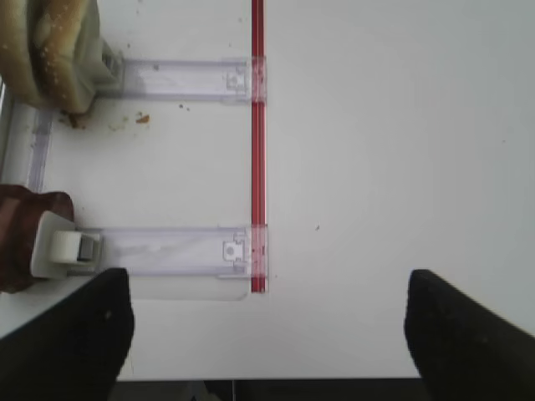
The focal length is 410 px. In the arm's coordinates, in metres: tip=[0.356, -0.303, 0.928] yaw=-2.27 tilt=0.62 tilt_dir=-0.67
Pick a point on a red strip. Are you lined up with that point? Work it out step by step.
Red strip: at (259, 108)
Spot straight below the gripper: (271, 292)
Error right in the image: about -0.011 m
Error up in the image: about 0.142 m
Image right, in the arm's axes = (cos(yaw), sin(yaw)) = (cos(-2.27), sin(-2.27)) = (-0.644, -0.765)
Image up, in the arm's axes = (-sin(yaw), cos(yaw)) = (0.765, -0.644)
Move = error right * image right + error up * image up = -0.011 * (-0.644, -0.765) + 0.142 * (0.765, -0.644) = (0.116, -0.083) m
Target = tip + move = (0.356, -0.303) + (0.116, -0.083) = (0.472, -0.386) m
Length of the move = sqrt(0.116^2 + (-0.083)^2) = 0.143 m
Lined up (within 0.02 m)? 0.143 >= 0.02, so no
